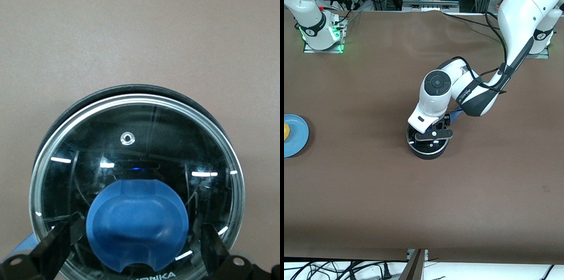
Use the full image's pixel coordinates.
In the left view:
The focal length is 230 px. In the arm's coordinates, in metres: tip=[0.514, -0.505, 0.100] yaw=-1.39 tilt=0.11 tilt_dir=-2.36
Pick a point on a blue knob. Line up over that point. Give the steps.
Blue knob: pixel (137, 216)
Spot straight below the gripper: (136, 228)
Gap right in the image: about 0.001 m
Gap up in the image: about 0.023 m
Image right, in the arm's axes = (cos(yaw), sin(yaw)) = (cos(-1.39), sin(-1.39)) = (0.180, -0.984)
Image up, in the arm's axes = (-sin(yaw), cos(yaw)) = (0.984, 0.180)
Move = gap right * image right + gap up * image up = 0.001 * (0.180, -0.984) + 0.023 * (0.984, 0.180) = (0.023, 0.003) m
Target = tip + move = (0.514, -0.505) + (0.023, 0.003) = (0.537, -0.502) m
Distance to move = sqrt(0.023^2 + 0.003^2) = 0.023 m
Lined up before moving (within 0.02 m)? 0.023 >= 0.02, so no
